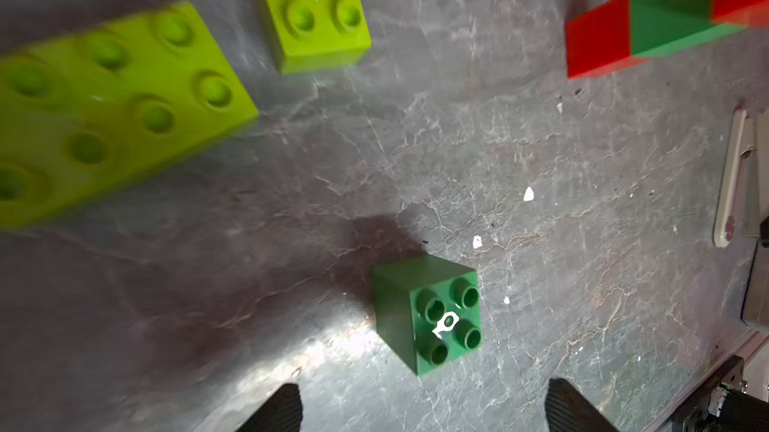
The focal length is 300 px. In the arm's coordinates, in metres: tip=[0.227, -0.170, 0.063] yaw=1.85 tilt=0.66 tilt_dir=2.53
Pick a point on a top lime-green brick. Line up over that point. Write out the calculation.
Top lime-green brick: at (310, 4)
Going straight down, the gripper lands at: (389, 358)
Offset right in the picture ≈ -0.025 m
Offset up in the picture ≈ 0.119 m
Picture right, in the arm's axes = (cos(yaw), sin(yaw)) = (cos(1.85), sin(1.85)) = (-0.276, 0.961)
Picture up, in the arm's axes = (-sin(yaw), cos(yaw)) = (-0.961, -0.276)
Move = offset right × picture right + offset up × picture up = -0.025 × (-0.276, 0.961) + 0.119 × (-0.961, -0.276) = (-0.107, -0.057) m
Target = tip + move = (0.227, -0.170) + (-0.107, -0.057) = (0.120, -0.227) m
Length of the move = √((-0.107)² + (-0.057)²) = 0.121 m
Lined up before moving (within 0.02 m)? 0.121 ≥ 0.02, so no
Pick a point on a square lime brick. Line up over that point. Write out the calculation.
Square lime brick: at (117, 97)
Going straight down, the gripper lands at: (389, 358)
Offset right in the picture ≈ -0.074 m
Offset up in the picture ≈ 0.083 m
Picture right, in the arm's axes = (cos(yaw), sin(yaw)) = (cos(1.85), sin(1.85)) = (-0.276, 0.961)
Picture up, in the arm's axes = (-sin(yaw), cos(yaw)) = (-0.961, -0.276)
Move = offset right × picture right + offset up × picture up = -0.074 × (-0.276, 0.961) + 0.083 × (-0.961, -0.276) = (-0.059, -0.094) m
Target = tip + move = (0.227, -0.170) + (-0.059, -0.094) = (0.168, -0.264) m
Length of the move = √((-0.059)² + (-0.094)²) = 0.111 m
Lined up before moving (within 0.02 m)? 0.111 ≥ 0.02, so no
